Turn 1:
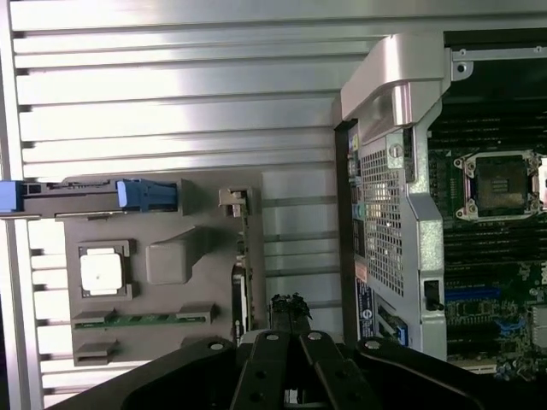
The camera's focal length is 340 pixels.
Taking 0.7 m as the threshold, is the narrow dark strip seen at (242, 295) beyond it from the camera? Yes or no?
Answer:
No
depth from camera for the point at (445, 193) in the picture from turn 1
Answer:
0.36 m
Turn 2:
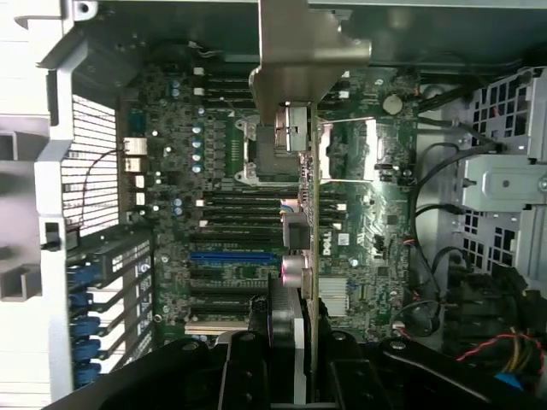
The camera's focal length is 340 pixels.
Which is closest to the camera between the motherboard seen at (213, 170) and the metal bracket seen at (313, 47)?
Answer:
The metal bracket
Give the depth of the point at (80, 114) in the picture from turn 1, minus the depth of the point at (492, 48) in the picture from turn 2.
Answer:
0.08 m
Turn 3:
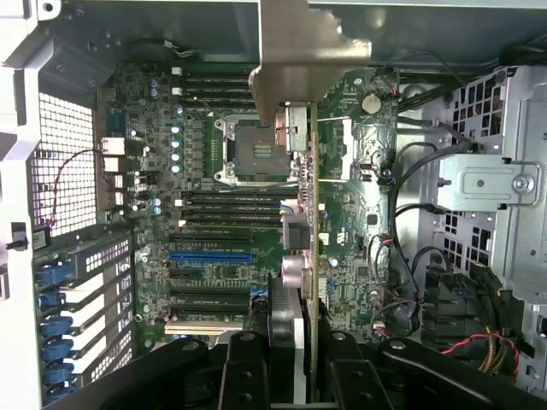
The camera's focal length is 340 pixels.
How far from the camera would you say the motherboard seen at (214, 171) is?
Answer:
0.36 m
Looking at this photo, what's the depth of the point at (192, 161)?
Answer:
0.36 m
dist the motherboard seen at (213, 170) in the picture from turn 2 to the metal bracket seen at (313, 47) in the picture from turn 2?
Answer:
0.29 m
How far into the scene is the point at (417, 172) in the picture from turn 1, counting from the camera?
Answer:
0.23 m
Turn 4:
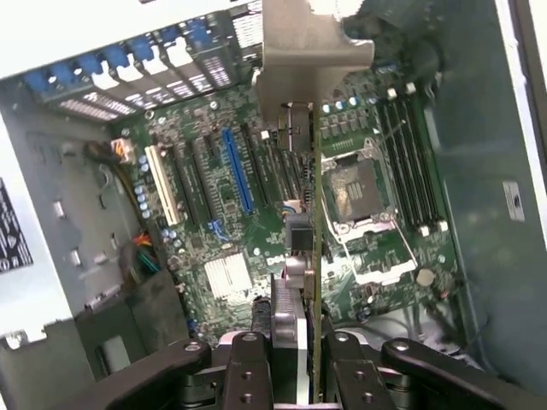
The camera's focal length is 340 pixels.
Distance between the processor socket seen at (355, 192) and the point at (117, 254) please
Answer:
0.25 m
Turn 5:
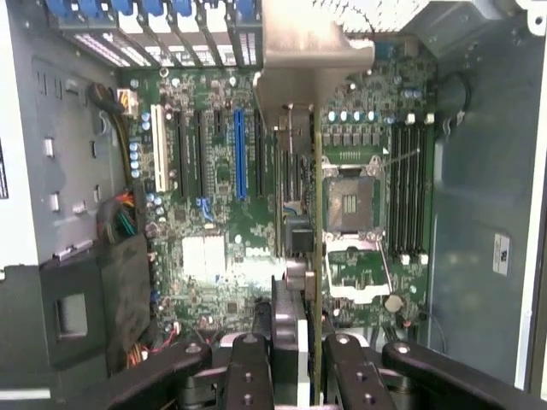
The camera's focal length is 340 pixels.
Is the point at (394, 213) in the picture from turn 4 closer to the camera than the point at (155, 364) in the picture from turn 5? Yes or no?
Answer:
No
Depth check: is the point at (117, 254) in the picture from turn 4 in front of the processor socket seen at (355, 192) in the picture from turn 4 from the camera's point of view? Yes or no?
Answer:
Yes
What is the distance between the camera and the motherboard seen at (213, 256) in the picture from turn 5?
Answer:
0.36 m
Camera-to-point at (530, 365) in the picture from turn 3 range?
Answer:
0.28 m
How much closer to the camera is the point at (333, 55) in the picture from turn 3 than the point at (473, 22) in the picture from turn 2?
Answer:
0.16 m
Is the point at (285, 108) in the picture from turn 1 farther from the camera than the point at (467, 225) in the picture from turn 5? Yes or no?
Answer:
Yes
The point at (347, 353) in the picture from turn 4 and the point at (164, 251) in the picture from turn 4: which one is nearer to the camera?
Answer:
The point at (347, 353) in the picture from turn 4
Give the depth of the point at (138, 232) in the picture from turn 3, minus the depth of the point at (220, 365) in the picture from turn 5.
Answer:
0.27 m
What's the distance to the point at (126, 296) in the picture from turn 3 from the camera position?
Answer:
0.36 m
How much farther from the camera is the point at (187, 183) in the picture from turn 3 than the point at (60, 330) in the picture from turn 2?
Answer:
0.14 m
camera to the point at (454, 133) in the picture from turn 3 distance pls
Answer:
0.35 m
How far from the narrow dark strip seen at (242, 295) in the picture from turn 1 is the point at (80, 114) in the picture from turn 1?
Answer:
0.27 m
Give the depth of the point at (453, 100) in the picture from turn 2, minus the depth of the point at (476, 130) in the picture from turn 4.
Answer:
0.09 m
